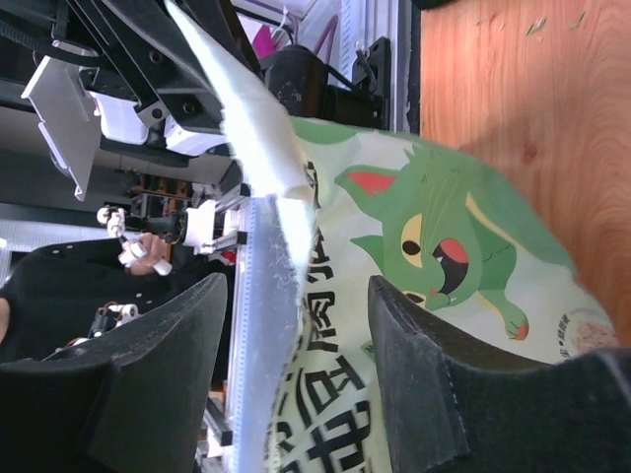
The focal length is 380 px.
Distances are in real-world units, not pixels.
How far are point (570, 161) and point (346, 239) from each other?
184 mm

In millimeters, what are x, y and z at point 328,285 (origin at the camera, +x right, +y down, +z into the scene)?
(7, 21, 154)

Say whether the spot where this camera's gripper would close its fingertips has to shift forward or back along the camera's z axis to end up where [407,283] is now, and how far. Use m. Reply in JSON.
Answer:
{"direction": "forward", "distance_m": 0.022}

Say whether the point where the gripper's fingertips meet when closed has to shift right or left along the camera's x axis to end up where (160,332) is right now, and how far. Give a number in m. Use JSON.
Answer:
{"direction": "left", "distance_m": 0.029}

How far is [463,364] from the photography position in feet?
0.21

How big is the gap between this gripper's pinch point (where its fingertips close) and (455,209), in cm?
10.0

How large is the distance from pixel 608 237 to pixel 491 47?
185mm

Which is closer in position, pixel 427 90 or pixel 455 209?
pixel 455 209

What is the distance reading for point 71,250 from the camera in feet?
3.77

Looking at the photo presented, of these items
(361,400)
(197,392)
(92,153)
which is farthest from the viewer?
(92,153)

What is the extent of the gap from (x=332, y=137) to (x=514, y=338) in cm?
12.8

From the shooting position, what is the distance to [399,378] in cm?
9.5

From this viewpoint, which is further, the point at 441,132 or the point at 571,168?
the point at 441,132

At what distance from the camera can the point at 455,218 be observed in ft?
0.64

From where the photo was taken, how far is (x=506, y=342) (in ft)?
0.58

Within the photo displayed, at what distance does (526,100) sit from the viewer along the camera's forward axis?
0.927 feet

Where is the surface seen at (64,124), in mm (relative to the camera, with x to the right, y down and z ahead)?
(-411, -181, 629)

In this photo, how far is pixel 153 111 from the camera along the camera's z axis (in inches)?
8.63

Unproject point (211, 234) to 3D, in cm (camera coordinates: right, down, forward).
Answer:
(-28.7, 0.0, 108.9)

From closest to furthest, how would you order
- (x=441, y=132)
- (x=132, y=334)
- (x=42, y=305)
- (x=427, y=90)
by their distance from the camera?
(x=132, y=334), (x=441, y=132), (x=427, y=90), (x=42, y=305)

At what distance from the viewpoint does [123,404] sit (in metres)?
0.07

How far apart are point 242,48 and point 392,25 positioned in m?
0.31

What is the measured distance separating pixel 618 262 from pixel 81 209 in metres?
4.41

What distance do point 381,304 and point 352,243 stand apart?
49 mm

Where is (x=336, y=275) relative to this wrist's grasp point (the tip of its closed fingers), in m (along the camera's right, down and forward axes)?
(0.016, -0.003, 0.008)

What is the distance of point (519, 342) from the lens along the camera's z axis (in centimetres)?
17.8

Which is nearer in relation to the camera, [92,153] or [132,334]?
[132,334]
